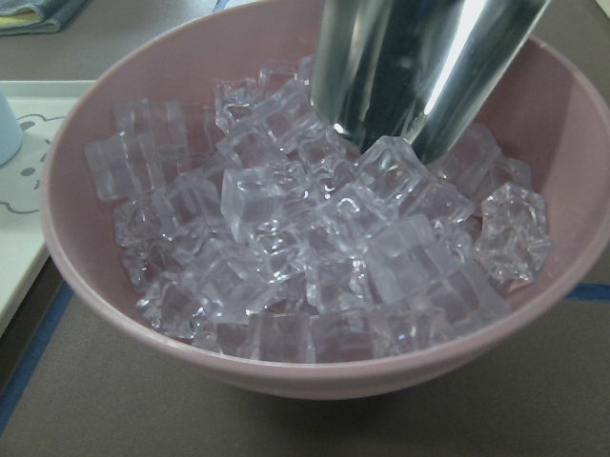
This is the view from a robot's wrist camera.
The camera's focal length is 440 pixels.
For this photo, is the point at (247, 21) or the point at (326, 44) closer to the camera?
the point at (326, 44)
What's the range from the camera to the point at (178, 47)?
8.7 inches
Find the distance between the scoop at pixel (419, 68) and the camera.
6.7 inches
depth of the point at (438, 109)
7.2 inches
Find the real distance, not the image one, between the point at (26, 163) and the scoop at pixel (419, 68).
10.9 inches
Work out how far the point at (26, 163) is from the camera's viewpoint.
12.2 inches
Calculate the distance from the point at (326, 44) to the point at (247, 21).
2.5 inches
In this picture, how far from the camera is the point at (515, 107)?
7.7 inches
